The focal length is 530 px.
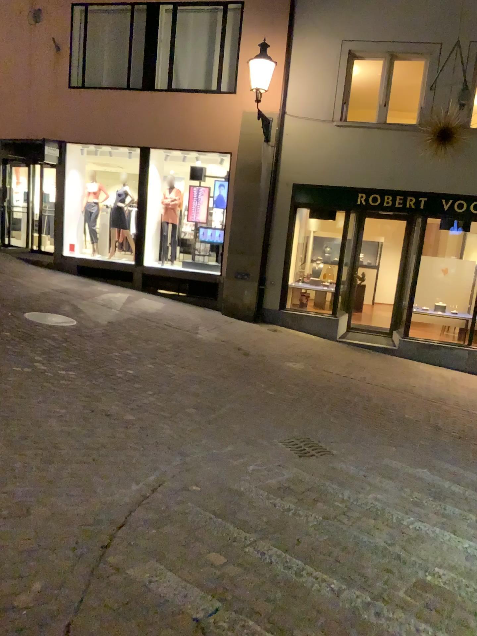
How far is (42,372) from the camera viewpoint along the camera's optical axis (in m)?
4.97

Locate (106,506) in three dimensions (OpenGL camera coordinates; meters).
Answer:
(-0.72, -1.08, -2.92)

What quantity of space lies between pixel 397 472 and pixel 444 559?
1.54 metres

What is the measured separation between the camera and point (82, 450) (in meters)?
3.64

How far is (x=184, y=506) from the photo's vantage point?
309cm

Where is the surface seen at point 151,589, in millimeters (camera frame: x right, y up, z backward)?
(-358, -1155, -2201)

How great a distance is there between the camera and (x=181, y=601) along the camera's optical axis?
83.9 inches

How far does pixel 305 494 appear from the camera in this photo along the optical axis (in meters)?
3.65

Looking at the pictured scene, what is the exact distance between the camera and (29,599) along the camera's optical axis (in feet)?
6.76

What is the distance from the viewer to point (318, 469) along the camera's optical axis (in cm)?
423

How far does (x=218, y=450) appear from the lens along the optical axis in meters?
4.27

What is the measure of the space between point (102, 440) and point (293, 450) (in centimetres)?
168

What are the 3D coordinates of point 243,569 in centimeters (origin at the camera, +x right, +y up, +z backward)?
(3, -121, -249)

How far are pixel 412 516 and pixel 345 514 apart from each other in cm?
53

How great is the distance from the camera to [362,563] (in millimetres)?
2764
